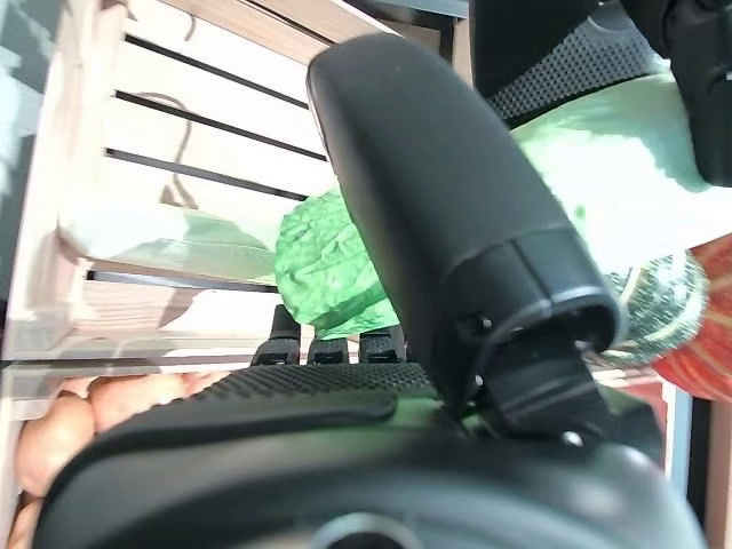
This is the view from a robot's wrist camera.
So how far away from us is point <724, 127> in this picture, in inches? Format: JSON
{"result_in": 4.4}

Depth of point <622, 187> from the viewer, in inches? Format: JSON
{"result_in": 4.7}

Please tell me the depth of point <561, 411> as seen from the camera. I need it in inches. Format: JSON
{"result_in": 2.1}

So how far away from us is point <45, 271> in this picture, in inches? Format: JSON
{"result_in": 12.7}

Would you say point <358, 127> or point <547, 73> is farther from the camera? Format: JSON
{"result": "point <547, 73>"}

What's the z-distance of point <247, 261> from the camera, in inches? Format: JSON
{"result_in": 16.9}

Next, the distance between point <724, 127> and point <45, 271>. I need it in inches. Format: JSON
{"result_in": 18.5}

